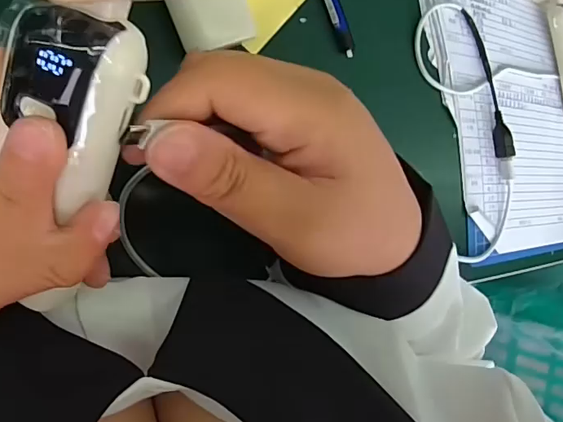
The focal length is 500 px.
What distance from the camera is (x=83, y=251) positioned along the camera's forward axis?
138mm

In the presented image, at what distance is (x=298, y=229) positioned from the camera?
0.155 meters

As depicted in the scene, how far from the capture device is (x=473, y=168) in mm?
362

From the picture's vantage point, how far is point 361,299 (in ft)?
0.721

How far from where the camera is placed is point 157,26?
25.9cm

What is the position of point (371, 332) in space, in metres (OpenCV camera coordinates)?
(0.042, 0.052, 0.216)

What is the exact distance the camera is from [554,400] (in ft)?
1.483

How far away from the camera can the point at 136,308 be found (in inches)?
8.04

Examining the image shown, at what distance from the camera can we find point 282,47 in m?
0.298

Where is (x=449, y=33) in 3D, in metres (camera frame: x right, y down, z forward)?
(0.137, -0.133, 0.356)

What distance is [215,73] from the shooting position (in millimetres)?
146
